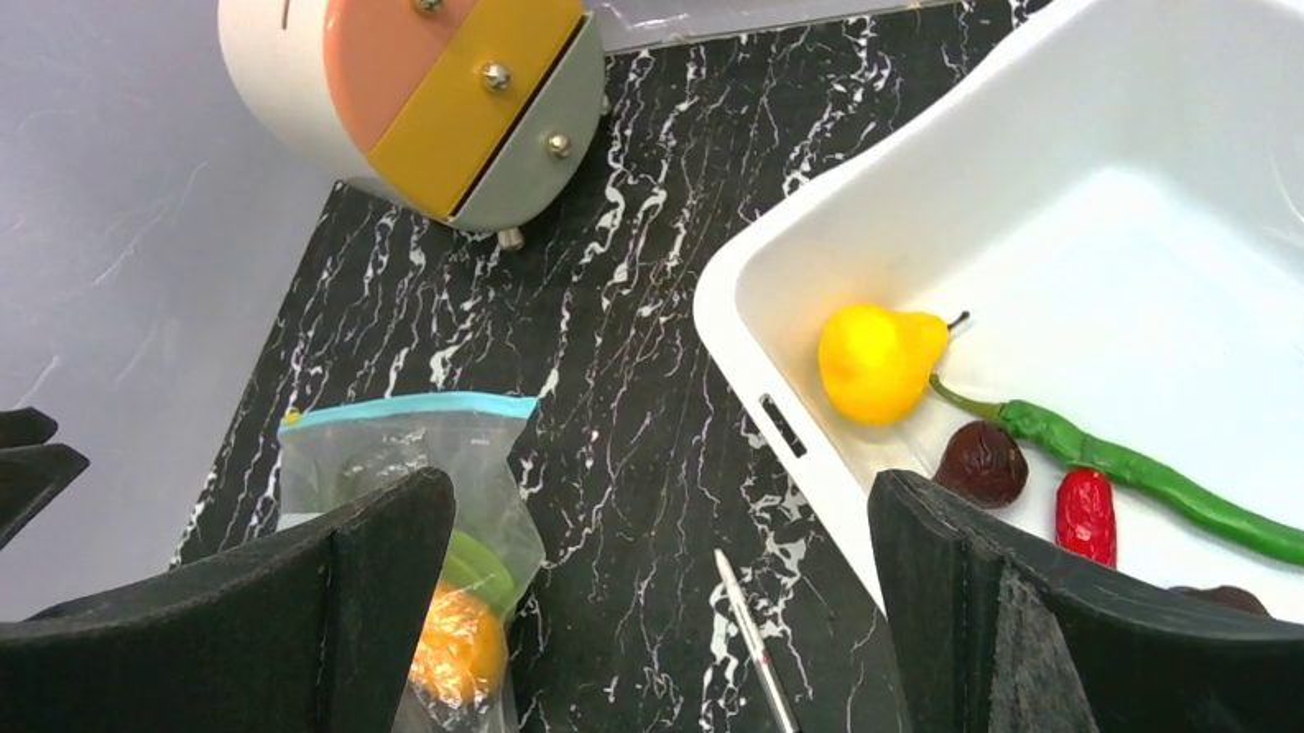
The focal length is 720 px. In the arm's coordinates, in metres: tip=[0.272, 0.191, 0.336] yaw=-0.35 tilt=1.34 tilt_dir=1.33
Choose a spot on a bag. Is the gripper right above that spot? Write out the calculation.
Bag: at (356, 444)
Spot straight below the gripper: (898, 642)
Gap right in the image ≈ -0.360 m
Gap up in the image ≈ 0.151 m
Image right, in the arm's axes = (cos(yaw), sin(yaw)) = (cos(-0.35), sin(-0.35)) = (0.939, -0.343)
Image up, in the arm's axes = (-sin(yaw), cos(yaw)) = (0.343, 0.939)
Move = gap right × image right + gap up × image up = -0.360 × (0.939, -0.343) + 0.151 × (0.343, 0.939) = (-0.286, 0.265) m
Target = tip + move = (0.272, 0.191) + (-0.286, 0.265) = (-0.014, 0.456) m
Distance to move = √((-0.286)² + 0.265²) = 0.390 m
Lined up (within 0.02 m)? 0.390 ≥ 0.02, so no
